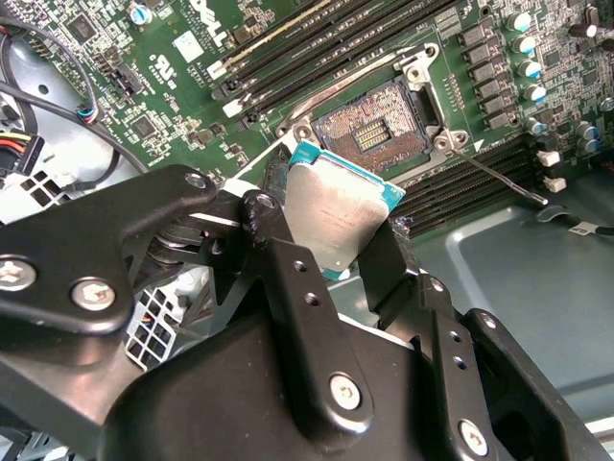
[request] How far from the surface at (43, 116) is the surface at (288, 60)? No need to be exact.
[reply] The vector from the surface at (288, 60) to the surface at (43, 116) has a length of 0.17 meters.
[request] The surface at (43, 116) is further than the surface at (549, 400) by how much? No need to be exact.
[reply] How much farther the surface at (43, 116) is than the surface at (549, 400) from the camera: 0.16 meters.
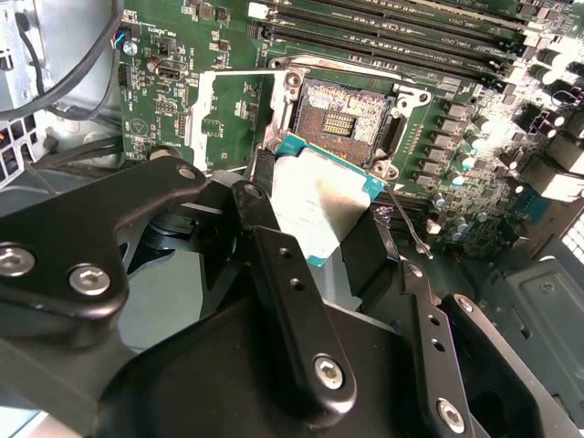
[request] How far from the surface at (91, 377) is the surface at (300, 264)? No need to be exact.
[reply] The vector from the surface at (300, 264) to the surface at (91, 377) has a length of 0.05 meters.
